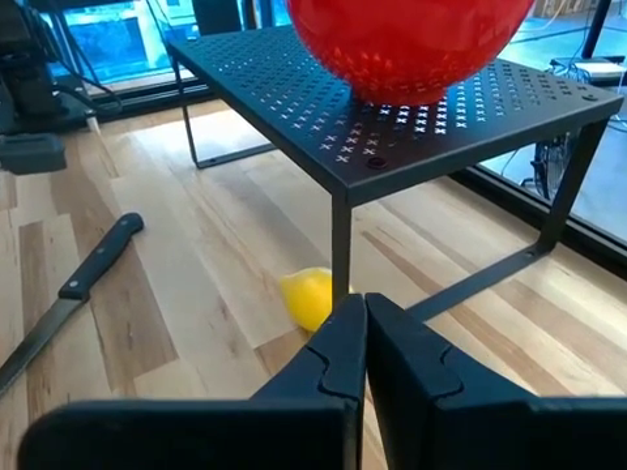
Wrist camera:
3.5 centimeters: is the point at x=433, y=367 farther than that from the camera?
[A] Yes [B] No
[A]
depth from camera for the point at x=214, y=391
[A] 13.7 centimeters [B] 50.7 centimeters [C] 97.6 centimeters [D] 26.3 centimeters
[D]
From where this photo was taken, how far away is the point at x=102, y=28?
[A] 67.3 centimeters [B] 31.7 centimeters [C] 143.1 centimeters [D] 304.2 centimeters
[D]
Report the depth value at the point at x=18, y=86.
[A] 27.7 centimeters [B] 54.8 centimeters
[B]
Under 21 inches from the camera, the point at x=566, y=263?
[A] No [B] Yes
[B]
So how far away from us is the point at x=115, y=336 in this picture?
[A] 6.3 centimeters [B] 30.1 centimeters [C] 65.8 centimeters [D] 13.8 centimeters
[B]
